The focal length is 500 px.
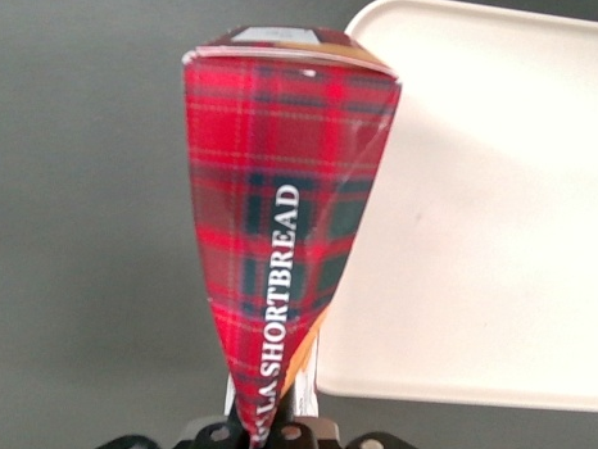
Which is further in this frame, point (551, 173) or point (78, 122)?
point (551, 173)

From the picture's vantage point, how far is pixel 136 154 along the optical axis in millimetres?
303

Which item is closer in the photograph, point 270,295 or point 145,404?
point 270,295

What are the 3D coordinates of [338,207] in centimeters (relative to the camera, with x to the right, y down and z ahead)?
(0.8, -0.3, 9.9)

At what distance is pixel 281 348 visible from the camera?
10.7 cm

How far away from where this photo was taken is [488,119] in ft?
0.998

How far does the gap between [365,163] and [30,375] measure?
13.72 inches

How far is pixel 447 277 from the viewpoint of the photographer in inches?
13.26

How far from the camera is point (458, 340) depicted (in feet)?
1.158

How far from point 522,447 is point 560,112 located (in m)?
0.264

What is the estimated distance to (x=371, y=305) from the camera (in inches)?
13.39

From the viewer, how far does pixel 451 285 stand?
13.33 inches

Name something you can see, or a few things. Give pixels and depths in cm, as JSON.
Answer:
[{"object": "off-white tray", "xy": [526, 212], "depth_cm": 32.5}, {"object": "red tartan carton", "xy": [282, 264], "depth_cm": 10.0}]

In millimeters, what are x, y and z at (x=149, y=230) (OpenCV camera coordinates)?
(-96, 4, 320)

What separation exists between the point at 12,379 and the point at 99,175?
0.170 meters

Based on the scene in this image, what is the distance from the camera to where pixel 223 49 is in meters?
0.092

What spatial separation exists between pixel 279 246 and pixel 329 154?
2.1 cm

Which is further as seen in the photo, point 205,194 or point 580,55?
point 580,55
